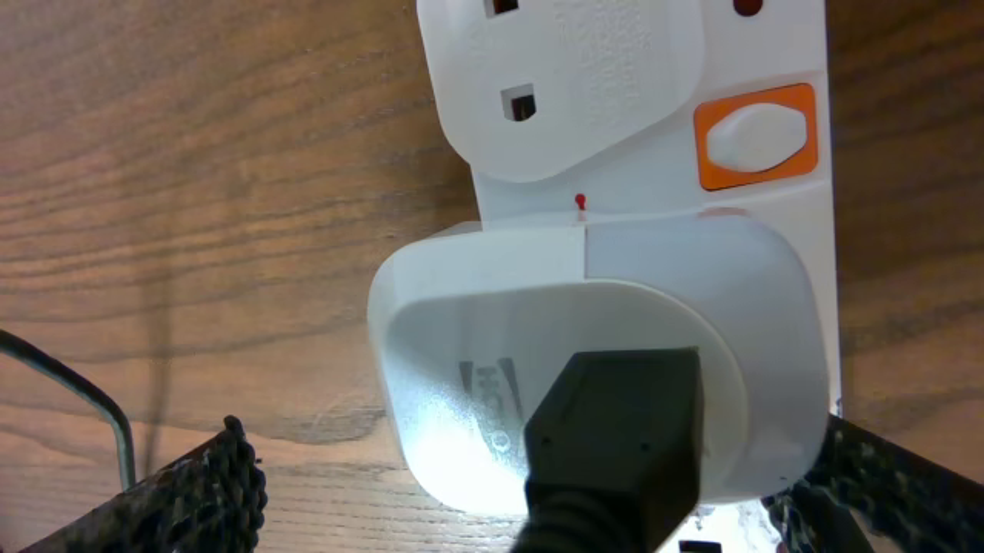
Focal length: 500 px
1. how much the gripper must go left-right, up-down and front-back for touching the white adapter at 634,108?
right: 25mm, then up: 61mm, then forward: 18mm
